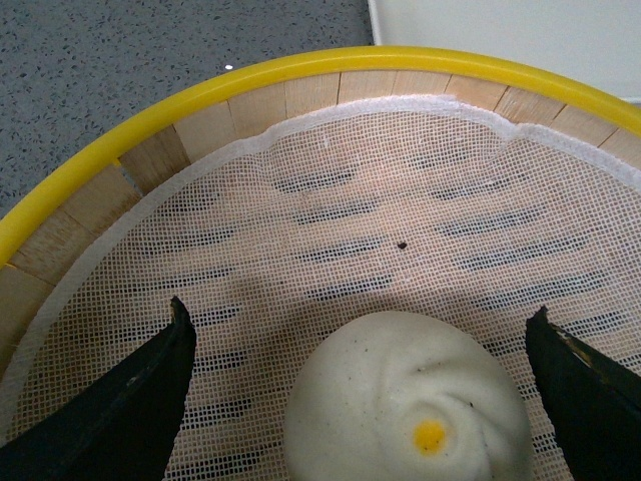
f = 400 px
Measure the straight-line distance from the bun at 406,400 to the point at 167,188. [mm] Format: JSON
Answer: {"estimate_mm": 89}
Could you check which is nearer to the camera, the point at 369,467 or the point at 109,335? Format: JSON
Answer: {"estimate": "point at 369,467"}
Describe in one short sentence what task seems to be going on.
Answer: A gripper seems to be picking up or placing a bun in a round steamer basket.
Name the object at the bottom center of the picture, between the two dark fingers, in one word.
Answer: Bun
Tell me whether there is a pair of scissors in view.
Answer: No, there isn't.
